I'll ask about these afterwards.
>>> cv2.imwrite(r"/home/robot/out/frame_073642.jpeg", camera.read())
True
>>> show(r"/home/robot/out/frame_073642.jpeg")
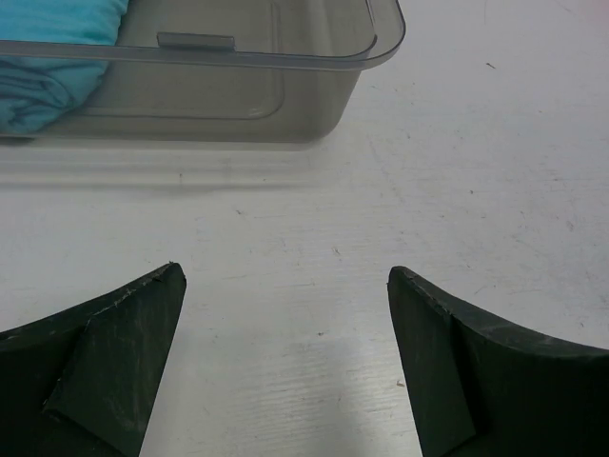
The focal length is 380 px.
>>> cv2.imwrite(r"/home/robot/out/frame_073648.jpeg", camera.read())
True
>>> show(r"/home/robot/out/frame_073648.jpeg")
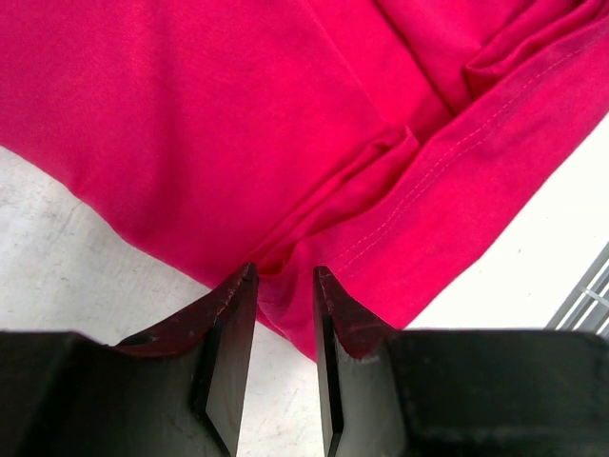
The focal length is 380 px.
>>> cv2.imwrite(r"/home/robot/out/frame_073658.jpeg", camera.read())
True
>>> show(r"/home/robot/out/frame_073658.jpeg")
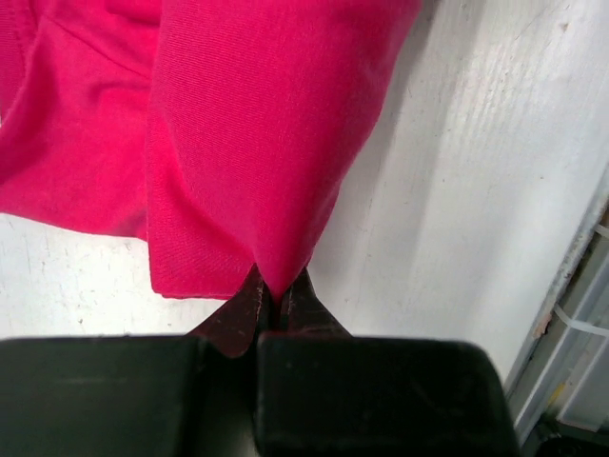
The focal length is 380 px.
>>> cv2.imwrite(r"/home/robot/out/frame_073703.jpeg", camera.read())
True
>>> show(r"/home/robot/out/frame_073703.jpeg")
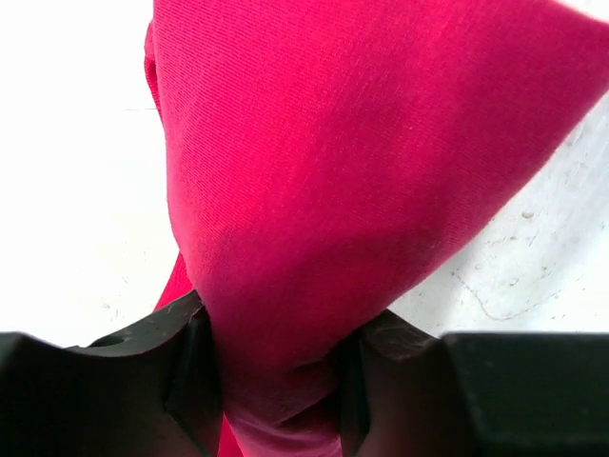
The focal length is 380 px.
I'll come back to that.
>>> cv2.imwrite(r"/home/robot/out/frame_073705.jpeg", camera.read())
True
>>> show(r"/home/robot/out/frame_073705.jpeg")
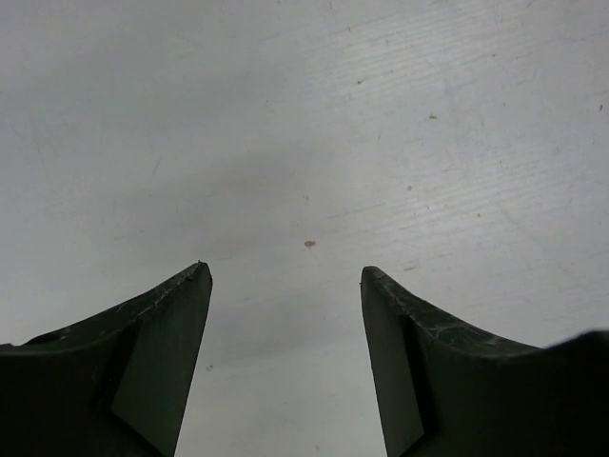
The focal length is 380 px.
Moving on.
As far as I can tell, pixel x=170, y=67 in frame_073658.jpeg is 0.120 metres from the camera.
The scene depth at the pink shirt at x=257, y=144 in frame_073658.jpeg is 0.116 metres.
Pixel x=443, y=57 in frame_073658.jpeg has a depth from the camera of 0.155 metres.
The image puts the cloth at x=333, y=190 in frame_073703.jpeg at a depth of 0.074 metres.
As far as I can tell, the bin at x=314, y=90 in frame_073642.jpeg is 0.268 metres from the camera.
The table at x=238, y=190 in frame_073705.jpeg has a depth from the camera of 0.236 metres.
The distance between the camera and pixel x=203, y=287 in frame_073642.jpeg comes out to 0.208 metres.
